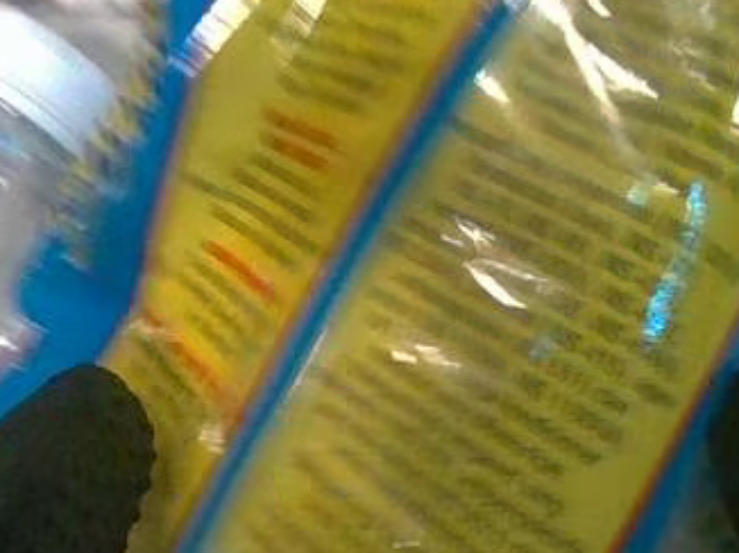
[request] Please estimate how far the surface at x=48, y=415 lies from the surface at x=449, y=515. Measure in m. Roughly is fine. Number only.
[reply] 0.04
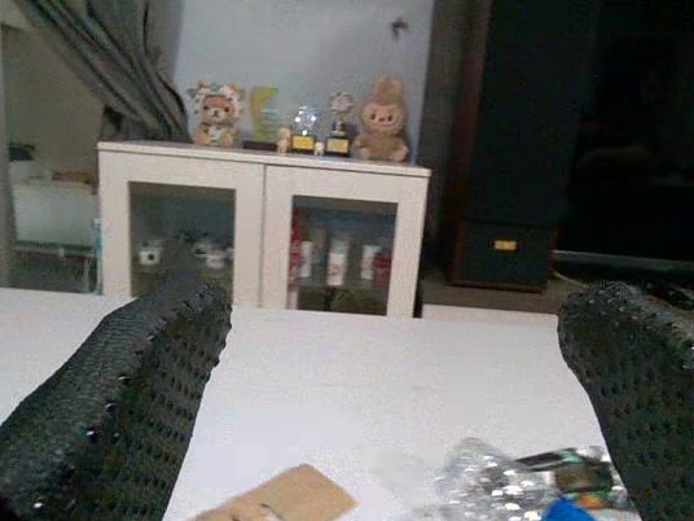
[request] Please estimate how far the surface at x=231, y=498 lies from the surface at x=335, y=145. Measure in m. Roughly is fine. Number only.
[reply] 1.07
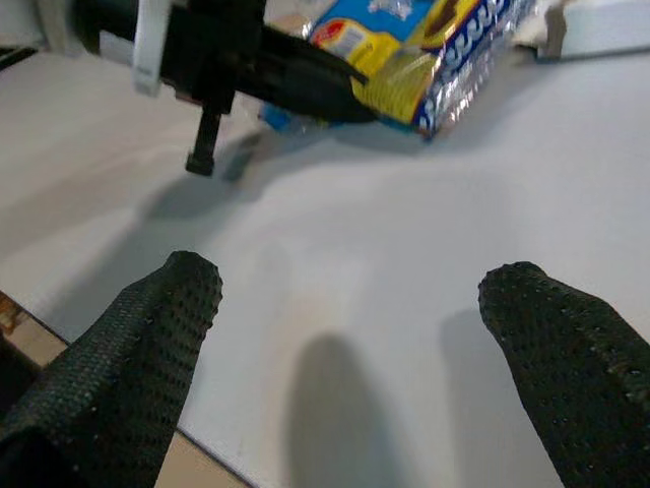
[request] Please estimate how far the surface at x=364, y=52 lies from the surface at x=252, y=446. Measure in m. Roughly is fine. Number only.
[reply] 0.20
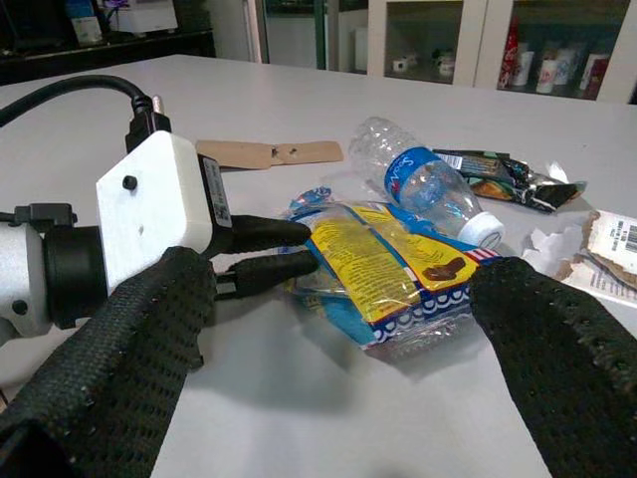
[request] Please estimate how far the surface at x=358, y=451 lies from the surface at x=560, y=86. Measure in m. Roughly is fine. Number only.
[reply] 1.10
